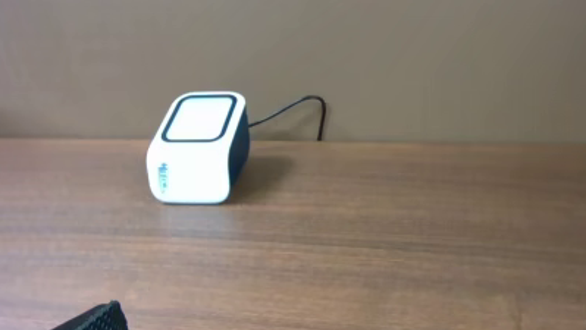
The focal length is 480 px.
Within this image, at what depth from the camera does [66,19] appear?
667 millimetres

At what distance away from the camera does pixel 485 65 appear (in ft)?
1.790

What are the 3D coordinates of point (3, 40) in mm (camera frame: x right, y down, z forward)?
(-395, -174, 708)

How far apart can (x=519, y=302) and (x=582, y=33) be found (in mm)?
340

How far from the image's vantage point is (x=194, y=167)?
507mm

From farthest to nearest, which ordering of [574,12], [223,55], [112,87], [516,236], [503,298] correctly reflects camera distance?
[112,87] → [223,55] → [574,12] → [516,236] → [503,298]

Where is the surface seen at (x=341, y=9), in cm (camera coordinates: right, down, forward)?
(5.9, -18.6, 56.3)

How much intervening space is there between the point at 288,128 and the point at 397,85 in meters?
0.161

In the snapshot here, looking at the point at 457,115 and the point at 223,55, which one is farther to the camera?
the point at 223,55

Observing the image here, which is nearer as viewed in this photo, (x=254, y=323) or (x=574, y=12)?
(x=254, y=323)

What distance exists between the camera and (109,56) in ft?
2.220

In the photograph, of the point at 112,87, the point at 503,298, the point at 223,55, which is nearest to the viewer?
the point at 503,298

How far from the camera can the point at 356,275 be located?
0.392 m

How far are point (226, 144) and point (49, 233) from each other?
0.637 ft

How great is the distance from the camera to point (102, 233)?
0.496m

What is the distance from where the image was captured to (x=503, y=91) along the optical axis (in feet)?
1.821

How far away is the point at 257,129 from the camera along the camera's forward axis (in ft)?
2.198

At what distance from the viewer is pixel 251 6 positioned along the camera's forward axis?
0.591 m

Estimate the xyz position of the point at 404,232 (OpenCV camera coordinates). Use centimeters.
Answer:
(10.5, 6.3, 43.6)

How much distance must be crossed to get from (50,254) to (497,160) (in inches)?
18.78

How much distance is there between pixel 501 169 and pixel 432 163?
0.080 metres

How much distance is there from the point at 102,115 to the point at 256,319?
1.565 feet

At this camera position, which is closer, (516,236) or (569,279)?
(569,279)
